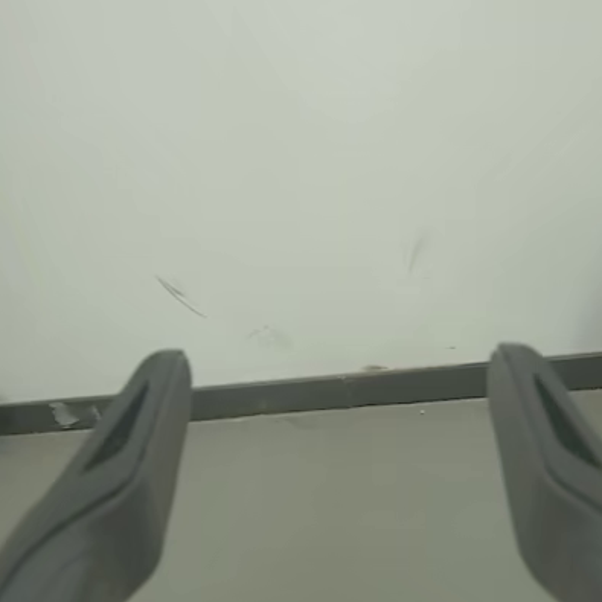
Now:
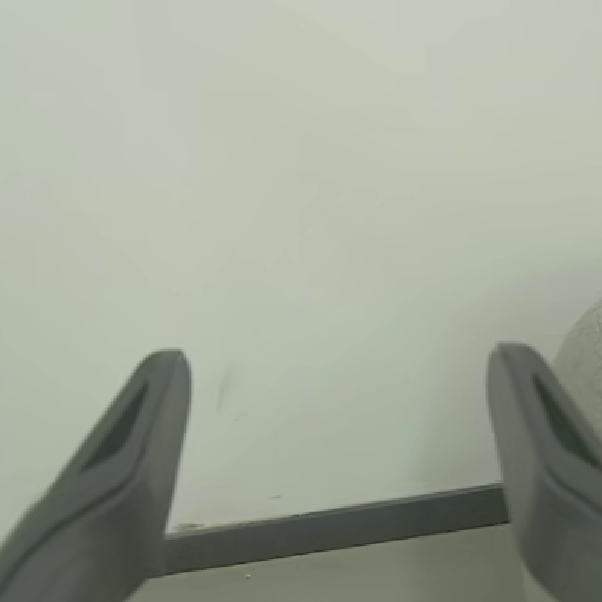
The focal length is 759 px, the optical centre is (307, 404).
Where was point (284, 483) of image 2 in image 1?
[465, 333]
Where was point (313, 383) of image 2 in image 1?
[502, 241]
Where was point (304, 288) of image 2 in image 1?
[505, 154]
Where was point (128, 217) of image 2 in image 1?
[360, 87]
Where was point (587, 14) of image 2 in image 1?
out of view
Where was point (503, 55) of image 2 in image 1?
out of view
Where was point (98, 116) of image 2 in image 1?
out of view
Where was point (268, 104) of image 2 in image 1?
out of view
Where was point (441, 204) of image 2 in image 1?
out of view
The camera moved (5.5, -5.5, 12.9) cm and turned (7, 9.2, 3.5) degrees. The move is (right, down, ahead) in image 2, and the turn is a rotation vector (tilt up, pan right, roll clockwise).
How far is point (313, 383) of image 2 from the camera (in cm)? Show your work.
Same point in image 1: (502, 241)
Lens distortion: small
Corrected for the turn = (502, 241) rotated by (-7, -9.2, -3.5) degrees = (367, 332)
Disparity in x = 367 - 313 = 54 px
Pixels from centre = 367 - 307 = 60 px
Depth = (focal length · move right - pixels from centre · move ahead) / disparity = (759 · 5.5 - 60 · 12.9) / 54 = (4174.5 - 774) / 54 = 3400.5 / 54 = 63.0 cm
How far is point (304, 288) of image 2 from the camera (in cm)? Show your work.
Same point in image 1: (505, 154)
Lens distortion: small
Corrected for the turn = (505, 154) rotated by (-7, -9.2, -3.5) degrees = (363, 251)
Disparity in x = 363 - 304 = 59 px
Pixels from centre = 363 - 307 = 56 px
Depth = (focal length · move right - pixels from centre · move ahead) / disparity = (759 · 5.5 - 56 · 12.9) / 59 = (4174.5 - 722.4) / 59 = 3452.1 / 59 = 58.5 cm
